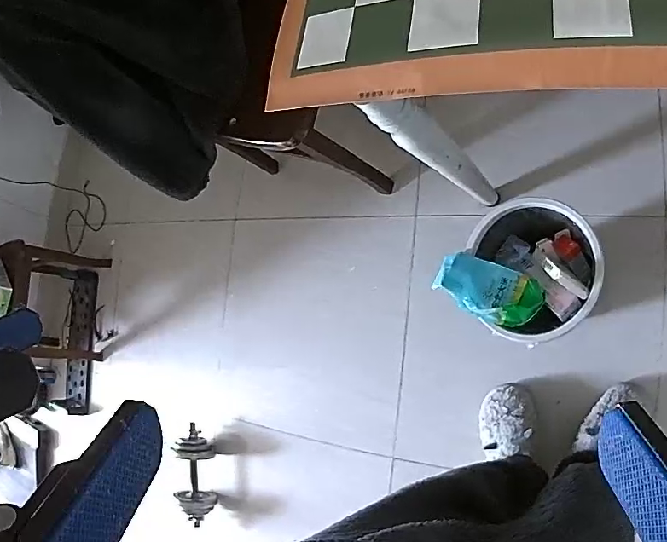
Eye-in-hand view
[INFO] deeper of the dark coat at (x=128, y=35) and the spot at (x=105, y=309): spot at (x=105, y=309)
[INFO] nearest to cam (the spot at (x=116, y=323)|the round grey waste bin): round grey waste bin
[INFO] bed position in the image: not in view
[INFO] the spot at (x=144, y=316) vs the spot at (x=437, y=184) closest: spot at (x=437, y=184)
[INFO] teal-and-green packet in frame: true
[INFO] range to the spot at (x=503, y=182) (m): 1.132
